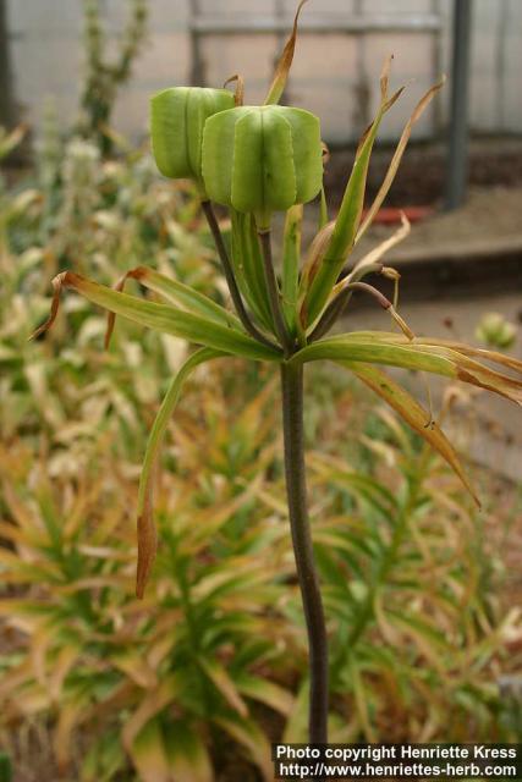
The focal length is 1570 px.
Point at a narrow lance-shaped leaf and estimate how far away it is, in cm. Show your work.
Pixel: (345, 216)
Opposite edges: (308, 321), (389, 58)
Span in pixels = √((389 - 308)² + (321 - 58)²) = 275 px
Physical span ≈ 9.1 cm
Depth = focal length · physical span / span in pixels = 1570 · 9.1 / 275 = 52.0 cm
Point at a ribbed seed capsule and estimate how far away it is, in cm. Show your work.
Pixel: (262, 159)
Opposite edges: (203, 163), (320, 155)
Span in pixels = √((320 - 203)² + (163 - 155)²) = 117 px
Physical span ≈ 3.5 cm
Depth = focal length · physical span / span in pixels = 1570 · 3.5 / 117 = 47.0 cm
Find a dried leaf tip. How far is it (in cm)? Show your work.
Pixel: (146, 549)
Opposite edges: (141, 599), (149, 497)
Span in pixels = √((149 - 141)² + (599 - 497)²) = 102 px
Physical span ≈ 3.3 cm
Depth = focal length · physical span / span in pixels = 1570 · 3.3 / 102 = 50.8 cm
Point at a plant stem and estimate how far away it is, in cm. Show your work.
Pixel: (303, 550)
Opposite edges: (285, 363), (322, 741)
Span in pixels = √((322 - 285)² + (741 - 363)²) = 380 px
Physical span ≈ 13.2 cm
Depth = focal length · physical span / span in pixels = 1570 · 13.2 / 380 = 54.5 cm
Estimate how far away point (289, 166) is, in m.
0.462
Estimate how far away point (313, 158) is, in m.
0.470
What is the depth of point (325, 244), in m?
0.532
